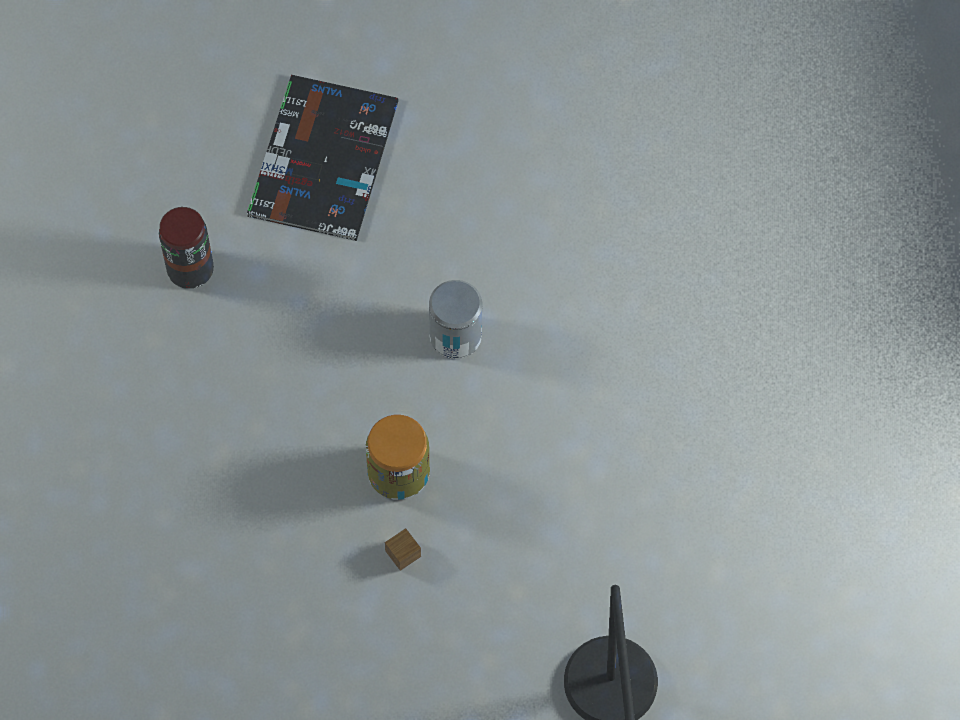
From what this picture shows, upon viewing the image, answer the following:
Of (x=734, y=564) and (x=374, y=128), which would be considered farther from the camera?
(x=374, y=128)

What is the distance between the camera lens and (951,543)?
3.573 m

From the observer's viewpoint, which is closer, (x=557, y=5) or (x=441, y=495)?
(x=441, y=495)

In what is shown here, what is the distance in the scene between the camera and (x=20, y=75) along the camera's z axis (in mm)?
3870

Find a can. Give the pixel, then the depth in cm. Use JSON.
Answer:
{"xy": [455, 319], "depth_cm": 358.7}

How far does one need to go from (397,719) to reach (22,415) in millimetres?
688

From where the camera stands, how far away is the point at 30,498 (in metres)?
3.588

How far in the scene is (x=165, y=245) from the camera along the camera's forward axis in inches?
142.61

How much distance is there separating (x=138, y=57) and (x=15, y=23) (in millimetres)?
197

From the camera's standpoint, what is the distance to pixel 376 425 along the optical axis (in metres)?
3.517

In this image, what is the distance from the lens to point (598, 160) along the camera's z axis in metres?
3.819

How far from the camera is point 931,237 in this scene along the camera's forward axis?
3.770m

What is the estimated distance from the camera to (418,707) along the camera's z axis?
136.56 inches

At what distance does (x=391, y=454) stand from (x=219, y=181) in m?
0.555

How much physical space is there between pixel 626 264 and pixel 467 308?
0.283 meters

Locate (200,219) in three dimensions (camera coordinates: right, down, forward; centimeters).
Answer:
(-38.9, -19.5, 362.0)

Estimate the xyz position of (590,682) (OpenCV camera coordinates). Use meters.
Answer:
(0.147, 0.430, 3.467)
